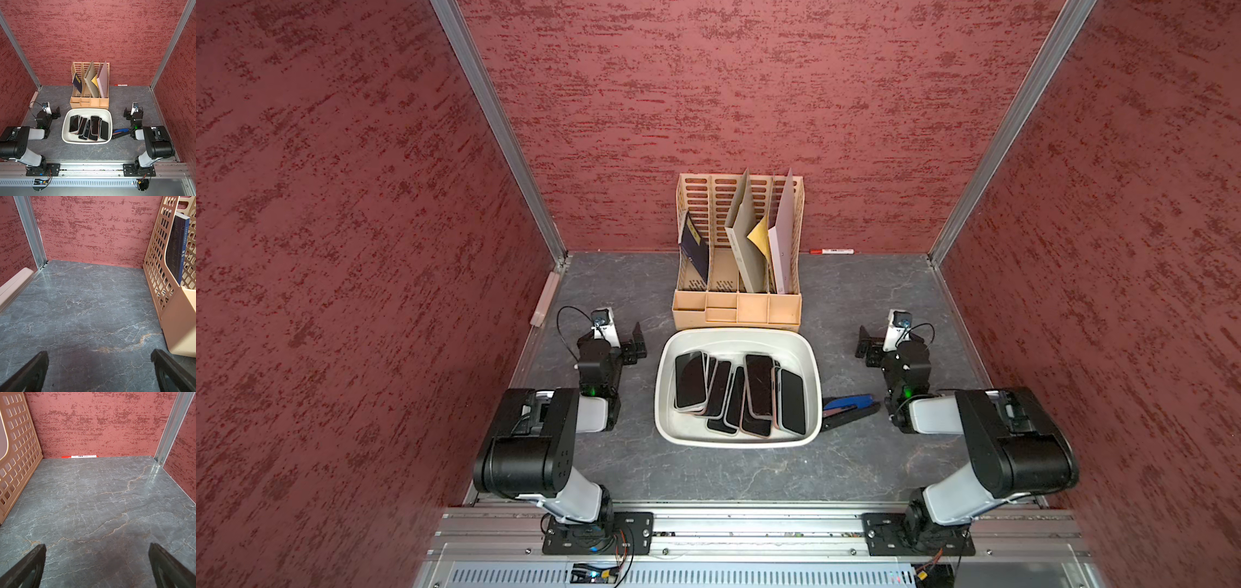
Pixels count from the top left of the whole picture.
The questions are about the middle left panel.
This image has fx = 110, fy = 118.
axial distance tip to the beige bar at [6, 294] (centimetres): 18
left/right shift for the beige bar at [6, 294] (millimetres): left: 235
